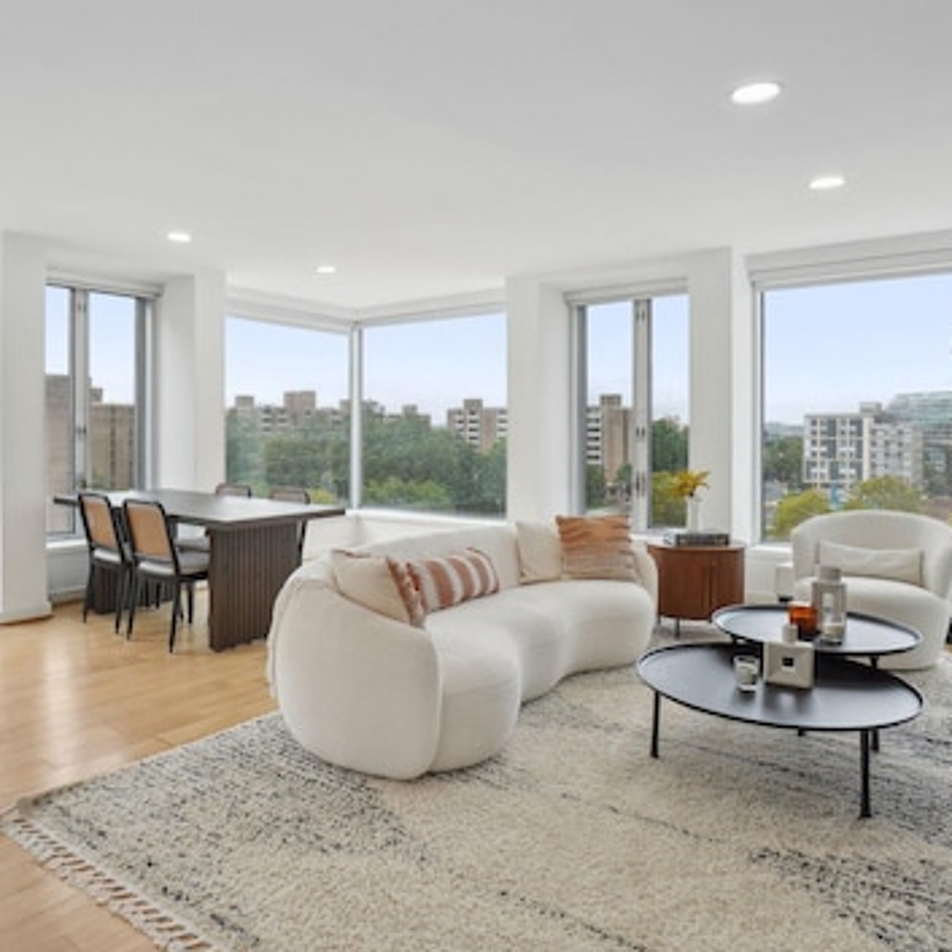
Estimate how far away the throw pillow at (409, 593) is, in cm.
317.6
